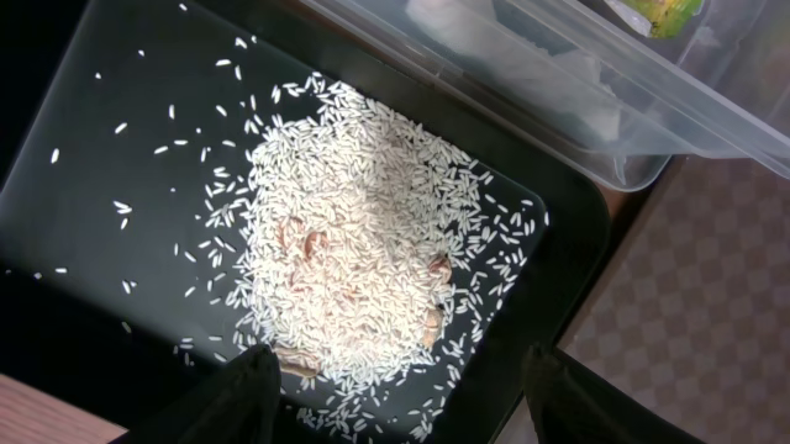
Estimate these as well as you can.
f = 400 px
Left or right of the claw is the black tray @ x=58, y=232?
left

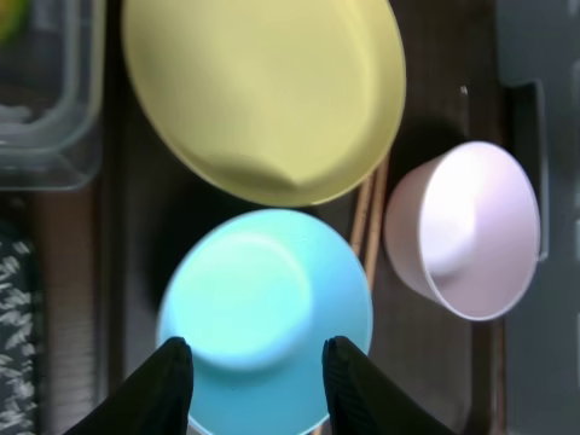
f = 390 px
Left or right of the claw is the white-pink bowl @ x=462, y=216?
right

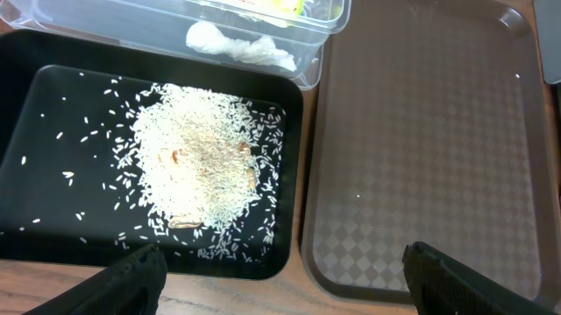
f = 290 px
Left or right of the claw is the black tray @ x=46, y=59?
left

